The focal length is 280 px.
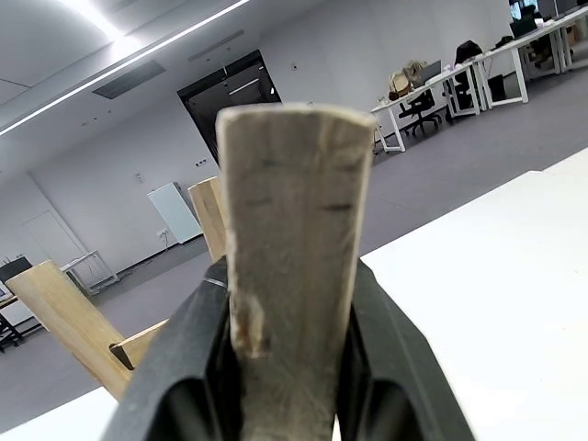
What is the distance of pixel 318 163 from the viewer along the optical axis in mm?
51

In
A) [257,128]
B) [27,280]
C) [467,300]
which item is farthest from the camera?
[467,300]

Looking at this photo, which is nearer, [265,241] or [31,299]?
[265,241]

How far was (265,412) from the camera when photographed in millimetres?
60

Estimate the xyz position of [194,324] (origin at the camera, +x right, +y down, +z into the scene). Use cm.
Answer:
(-1.9, 1.7, 5.5)

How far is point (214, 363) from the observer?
5.1 centimetres

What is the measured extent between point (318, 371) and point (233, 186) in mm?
41

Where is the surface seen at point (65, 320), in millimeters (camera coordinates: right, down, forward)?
(-141, 52, 174)

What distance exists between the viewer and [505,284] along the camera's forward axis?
29.7cm

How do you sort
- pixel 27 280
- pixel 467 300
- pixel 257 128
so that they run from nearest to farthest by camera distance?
pixel 257 128 < pixel 27 280 < pixel 467 300

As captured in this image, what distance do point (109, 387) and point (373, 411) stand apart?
0.202 meters

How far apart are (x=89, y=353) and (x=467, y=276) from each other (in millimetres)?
375

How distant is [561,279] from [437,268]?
0.123 m

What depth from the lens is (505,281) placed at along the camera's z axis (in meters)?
0.301

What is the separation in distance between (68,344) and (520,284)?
394mm

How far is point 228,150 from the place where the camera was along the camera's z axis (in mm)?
50

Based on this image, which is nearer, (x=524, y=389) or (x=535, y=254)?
(x=524, y=389)

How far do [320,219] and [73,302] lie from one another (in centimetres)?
19.7

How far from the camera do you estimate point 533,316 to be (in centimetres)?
25.0

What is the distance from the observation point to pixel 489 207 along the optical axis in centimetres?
45.2

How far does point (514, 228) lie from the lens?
374 mm

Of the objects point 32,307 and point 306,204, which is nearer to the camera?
point 306,204

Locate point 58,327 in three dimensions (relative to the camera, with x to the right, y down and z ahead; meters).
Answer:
(-0.144, 0.056, 0.172)
